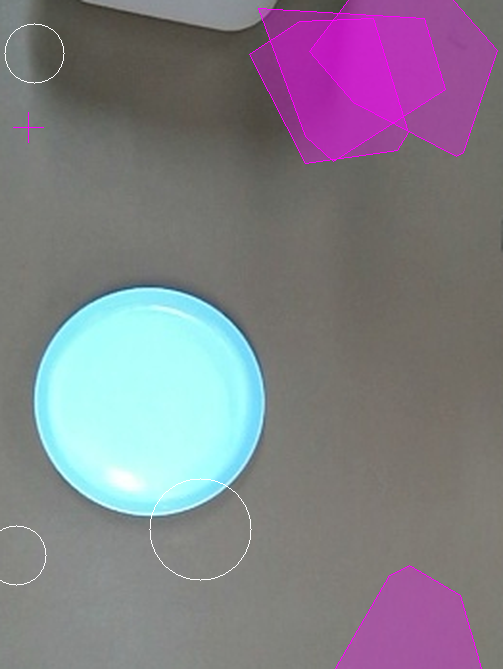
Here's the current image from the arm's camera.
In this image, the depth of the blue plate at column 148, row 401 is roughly 61.8 centimeters.
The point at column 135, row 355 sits 62.1 centimeters from the camera.
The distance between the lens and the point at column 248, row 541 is 62.3 centimeters.
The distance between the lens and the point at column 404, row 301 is 65.7 centimeters.
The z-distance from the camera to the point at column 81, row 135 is 63.9 centimeters.
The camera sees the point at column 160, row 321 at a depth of 62.5 centimeters.
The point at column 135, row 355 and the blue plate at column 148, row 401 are 4.0 centimeters apart.
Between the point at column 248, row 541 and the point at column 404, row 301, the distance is 24.8 centimeters.
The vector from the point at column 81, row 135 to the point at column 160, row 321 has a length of 16.6 centimeters.
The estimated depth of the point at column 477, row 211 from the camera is 67.2 centimeters.
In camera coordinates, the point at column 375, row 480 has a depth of 64.0 centimeters.
